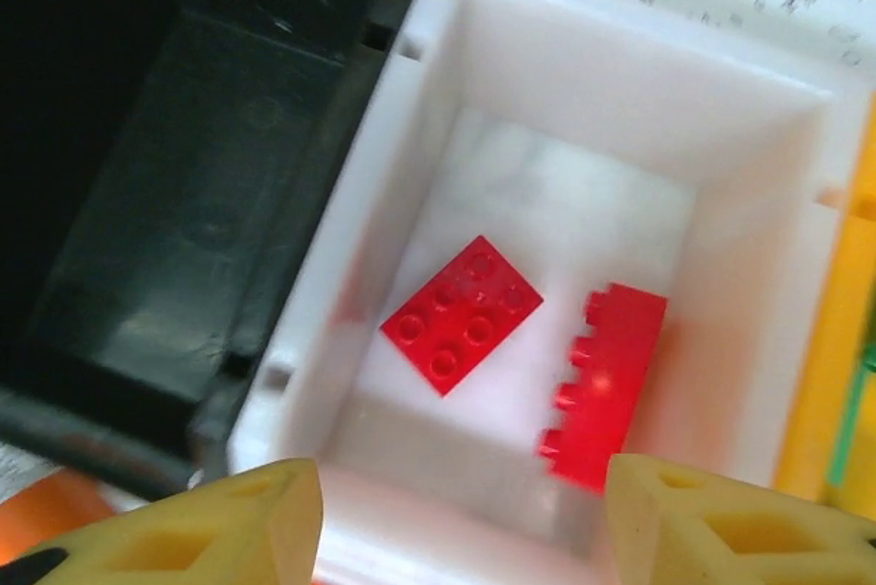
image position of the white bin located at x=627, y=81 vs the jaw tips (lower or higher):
Higher.
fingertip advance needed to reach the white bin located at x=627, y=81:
4 in.
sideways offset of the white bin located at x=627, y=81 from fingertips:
Right 2 in.
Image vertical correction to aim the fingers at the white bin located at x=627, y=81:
Up.
